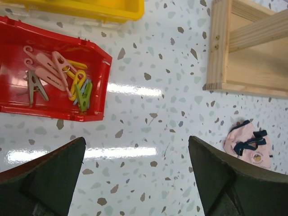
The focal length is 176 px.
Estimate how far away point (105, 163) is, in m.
0.362
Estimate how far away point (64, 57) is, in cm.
30.3
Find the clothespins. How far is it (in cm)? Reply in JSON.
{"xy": [65, 75], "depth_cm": 29.9}
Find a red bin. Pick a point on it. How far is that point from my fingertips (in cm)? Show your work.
Where the fingertips would meet: pixel (137, 138), depth ≈ 14.8 cm
Red bin: pixel (104, 76), depth ≈ 31.4 cm
Ahead = object depth - fingertip depth = 31.4 - 14.8 = 16.6 cm
Right of the fingertips ≈ -6.7 cm
Down from the fingertips ≈ -8.3 cm
Distance = sqrt(ahead^2 + right^2 + down^2) = sqrt(16.6^2 + (-6.7)^2 + (-8.3)^2) = 19.7 cm
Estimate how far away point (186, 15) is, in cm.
42.9
